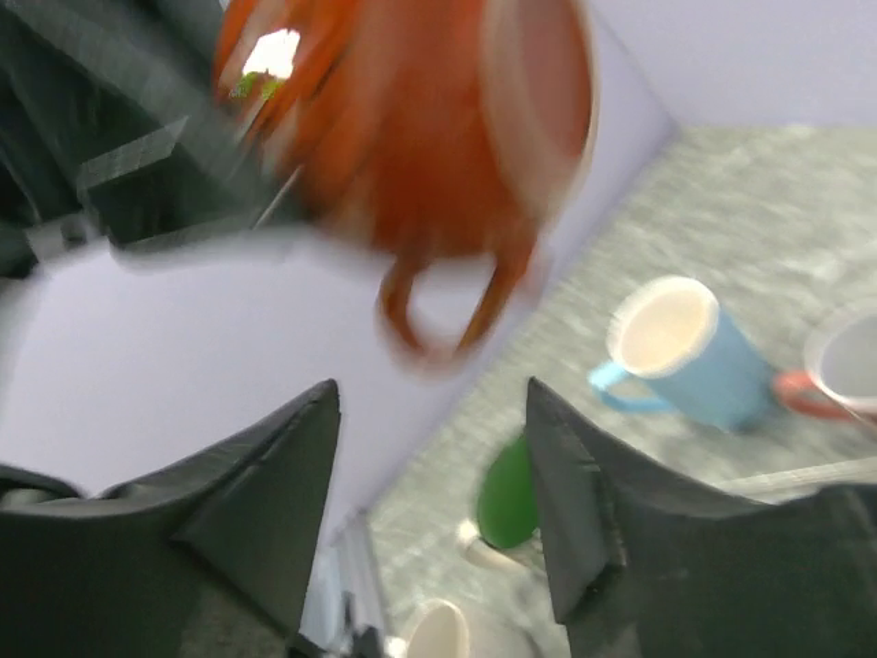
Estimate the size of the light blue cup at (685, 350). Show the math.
Real span: about 12.1 cm
Endpoints: (608, 337), (769, 364)
Span in pixels = sqrt((769 - 608)^2 + (364 - 337)^2) = 163 px
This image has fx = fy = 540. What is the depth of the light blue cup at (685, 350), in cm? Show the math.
Distance = focal length * real span / span in pixels = 540 * 12.1 / 163 = 40.1 cm
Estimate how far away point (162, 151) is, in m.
0.12
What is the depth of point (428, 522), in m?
0.66
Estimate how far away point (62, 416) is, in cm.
62.9
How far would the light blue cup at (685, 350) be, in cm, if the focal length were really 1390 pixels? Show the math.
Distance = focal length * real span / span in pixels = 1390 * 12.1 / 163 = 103.2 cm
